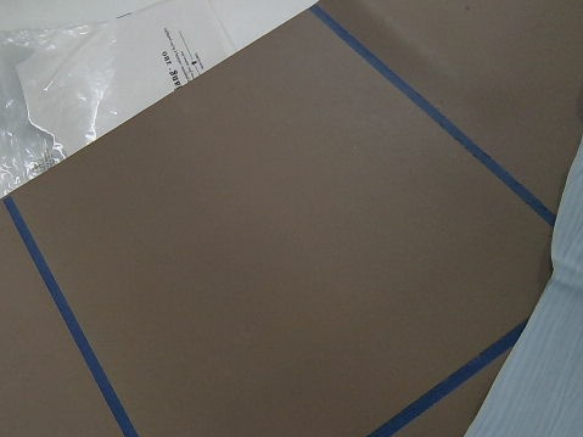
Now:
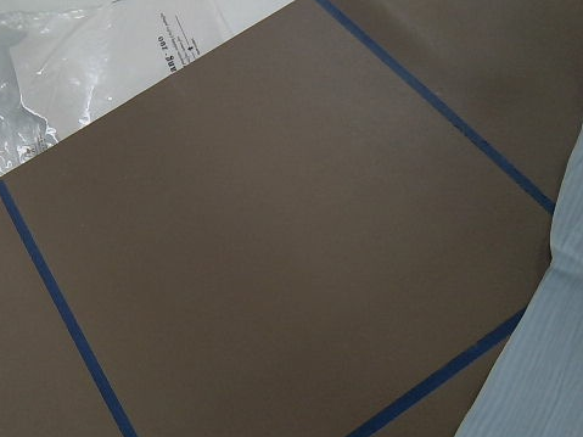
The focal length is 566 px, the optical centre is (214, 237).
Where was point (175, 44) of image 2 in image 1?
[179, 59]
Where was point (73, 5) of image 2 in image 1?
[79, 21]
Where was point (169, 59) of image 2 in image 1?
[173, 73]
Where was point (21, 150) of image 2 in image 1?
[29, 166]
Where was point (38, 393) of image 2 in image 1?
[47, 407]
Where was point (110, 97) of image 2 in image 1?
[115, 112]
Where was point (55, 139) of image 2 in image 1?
[62, 154]
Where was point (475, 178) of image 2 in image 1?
[476, 190]
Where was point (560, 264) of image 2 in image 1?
[561, 276]
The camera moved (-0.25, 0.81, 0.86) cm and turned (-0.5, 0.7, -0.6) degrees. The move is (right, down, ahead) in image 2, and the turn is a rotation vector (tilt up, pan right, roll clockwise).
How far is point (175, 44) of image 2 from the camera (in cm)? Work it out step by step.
In image 1: (179, 59)
Lens distortion: small
With the camera's turn undone = (179, 59) rotated by (0.5, -0.7, 0.6) degrees = (174, 53)
Shift in y = 53 - 44 = 9 px, too small to triangulate
Depth by eye ≈ 76.8 cm
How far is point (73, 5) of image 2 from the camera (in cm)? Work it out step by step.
In image 1: (79, 21)
Lens distortion: small
With the camera's turn undone = (79, 21) rotated by (0.5, -0.7, 0.6) degrees = (74, 13)
Shift in y = 13 - 5 = 8 px, too small to triangulate
Depth by eye ≈ 83.2 cm
